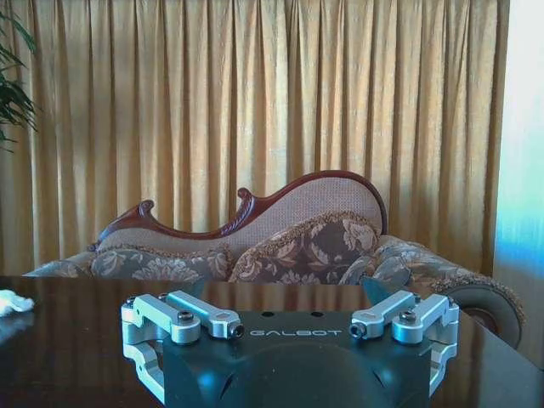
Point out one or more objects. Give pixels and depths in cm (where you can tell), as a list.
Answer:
- wad (11, 303)
- table (76, 340): 45.8 cm

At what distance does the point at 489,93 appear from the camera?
232.9 cm

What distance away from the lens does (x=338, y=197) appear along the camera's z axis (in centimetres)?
182.2

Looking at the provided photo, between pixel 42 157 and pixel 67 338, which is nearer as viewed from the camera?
pixel 67 338

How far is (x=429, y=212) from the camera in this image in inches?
94.84

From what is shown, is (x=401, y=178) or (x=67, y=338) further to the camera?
(x=401, y=178)

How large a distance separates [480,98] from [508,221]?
981mm

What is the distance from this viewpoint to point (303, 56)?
7.724 feet

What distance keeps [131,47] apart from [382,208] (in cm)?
206.1

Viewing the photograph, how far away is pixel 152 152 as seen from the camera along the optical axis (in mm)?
2403

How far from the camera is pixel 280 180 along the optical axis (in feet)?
7.703

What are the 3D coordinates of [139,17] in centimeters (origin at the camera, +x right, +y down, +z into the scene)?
(-91.7, -134.4, 235.0)

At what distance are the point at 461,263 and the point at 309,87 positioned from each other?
1.703 metres

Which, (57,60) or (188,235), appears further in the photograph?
(57,60)

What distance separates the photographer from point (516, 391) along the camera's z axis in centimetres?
36.8

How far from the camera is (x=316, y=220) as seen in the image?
5.384 feet

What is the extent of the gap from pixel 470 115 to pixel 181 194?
2173mm

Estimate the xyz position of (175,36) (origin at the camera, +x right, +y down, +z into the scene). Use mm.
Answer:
(-659, -1205, 2344)
